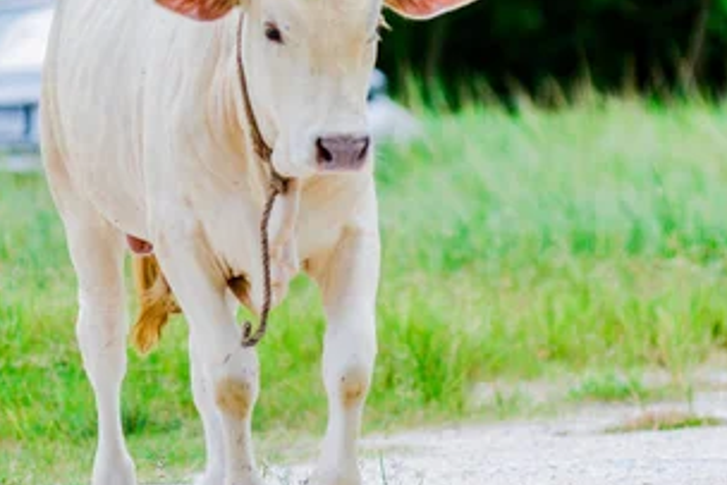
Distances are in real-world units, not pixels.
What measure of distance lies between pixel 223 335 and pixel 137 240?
2.18 meters

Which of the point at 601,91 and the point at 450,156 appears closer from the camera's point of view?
the point at 450,156

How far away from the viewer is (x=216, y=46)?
14734 millimetres

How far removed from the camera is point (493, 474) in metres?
18.0

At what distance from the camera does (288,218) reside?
46.2 ft

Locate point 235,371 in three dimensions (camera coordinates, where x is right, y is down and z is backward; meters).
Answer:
(-0.35, 0.35, -14.14)

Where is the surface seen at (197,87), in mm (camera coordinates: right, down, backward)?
(-466, -436, -14595)

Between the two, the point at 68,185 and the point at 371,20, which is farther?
the point at 68,185

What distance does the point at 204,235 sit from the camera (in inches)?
571

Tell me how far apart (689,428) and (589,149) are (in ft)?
45.5

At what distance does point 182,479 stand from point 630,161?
1343cm

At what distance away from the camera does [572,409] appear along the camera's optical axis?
21.9 metres

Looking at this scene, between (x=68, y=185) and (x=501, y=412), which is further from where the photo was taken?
(x=501, y=412)

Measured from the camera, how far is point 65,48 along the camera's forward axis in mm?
16817

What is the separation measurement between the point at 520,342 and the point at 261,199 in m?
9.44

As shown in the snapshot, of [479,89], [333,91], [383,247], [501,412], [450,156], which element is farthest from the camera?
[479,89]

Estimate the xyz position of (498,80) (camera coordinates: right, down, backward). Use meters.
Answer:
(1.51, -1.82, -58.10)

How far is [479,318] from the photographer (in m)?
23.7

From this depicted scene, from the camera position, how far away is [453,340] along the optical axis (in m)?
22.8

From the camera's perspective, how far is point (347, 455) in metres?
13.7

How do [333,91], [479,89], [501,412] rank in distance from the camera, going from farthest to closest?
1. [479,89]
2. [501,412]
3. [333,91]

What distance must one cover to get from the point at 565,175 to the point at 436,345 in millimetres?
8527

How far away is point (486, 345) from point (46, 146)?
250 inches
